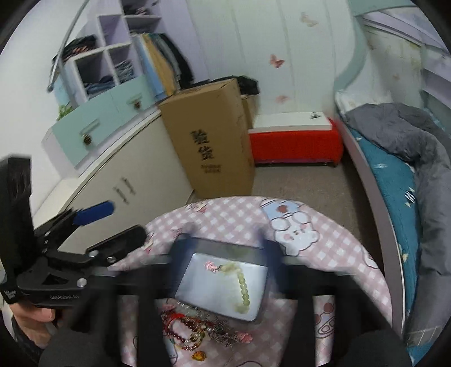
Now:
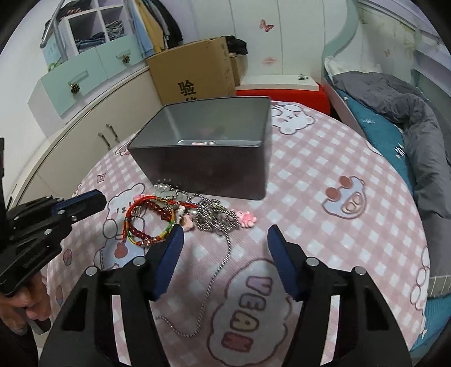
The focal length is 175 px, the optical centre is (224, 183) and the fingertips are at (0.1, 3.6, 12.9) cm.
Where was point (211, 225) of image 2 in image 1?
[221, 341]
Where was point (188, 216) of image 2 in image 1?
[207, 332]
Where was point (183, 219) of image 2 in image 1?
[202, 334]
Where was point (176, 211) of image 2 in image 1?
[197, 329]
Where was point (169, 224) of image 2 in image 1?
[193, 332]
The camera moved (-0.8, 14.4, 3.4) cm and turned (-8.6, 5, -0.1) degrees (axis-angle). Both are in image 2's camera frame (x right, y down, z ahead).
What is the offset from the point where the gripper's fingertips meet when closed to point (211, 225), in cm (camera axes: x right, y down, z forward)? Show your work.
Same point in image 1: (221, 341)
Lens distortion: too large to triangulate
Depth ≈ 15.6 cm
Right of the camera = (x − centre x) × depth ÷ focal length = (211 − 224) × 15.6 ÷ 175 = -1.2 cm
Down from the camera = (y − centre y) × depth ÷ focal length = (225 − 183) × 15.6 ÷ 175 = 3.7 cm
From the fingertips = (right, down, depth) − fingertips = (-1.2, 3.7, 15.6) − (0.1, 3.6, 12.9) = (-1.3, 0.1, 2.7) cm
Is that point where the fingertips would close? no
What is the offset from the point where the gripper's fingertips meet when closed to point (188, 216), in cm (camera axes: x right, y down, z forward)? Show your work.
Same point in image 1: (207, 332)
Lens distortion: too large to triangulate
Depth ≈ 16.5 cm
Right of the camera = (x − centre x) × depth ÷ focal length = (188 − 224) × 16.5 ÷ 175 = -3.4 cm
Down from the camera = (y − centre y) × depth ÷ focal length = (216 − 183) × 16.5 ÷ 175 = 3.1 cm
From the fingertips = (right, down, depth) − fingertips = (-3.4, 3.1, 16.5) − (0.1, 3.6, 12.9) = (-3.5, -0.5, 3.6) cm
Is that point where the fingertips would close? no
